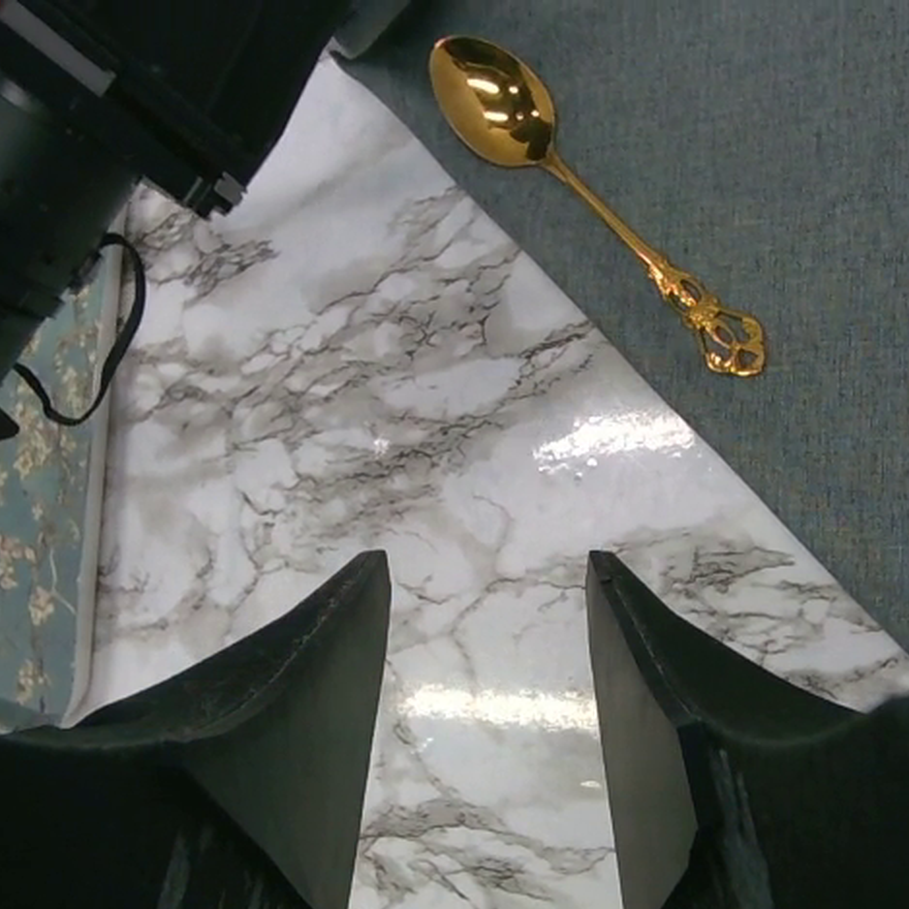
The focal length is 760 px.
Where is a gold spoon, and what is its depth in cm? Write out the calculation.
Pixel: (497, 105)
Edge pixels: (436, 44), (761, 368)
Size in the image = √((761 − 436)² + (368 − 44)²) = 459 px
True size ≈ 20.4 cm
Depth = focal length × true size / size in the image = 760 × 20.4 / 459 = 33.8 cm
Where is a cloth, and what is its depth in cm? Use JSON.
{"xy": [892, 179], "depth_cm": 28.7}
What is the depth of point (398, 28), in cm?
38.4
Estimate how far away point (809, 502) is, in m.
0.294
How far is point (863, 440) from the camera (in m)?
0.290
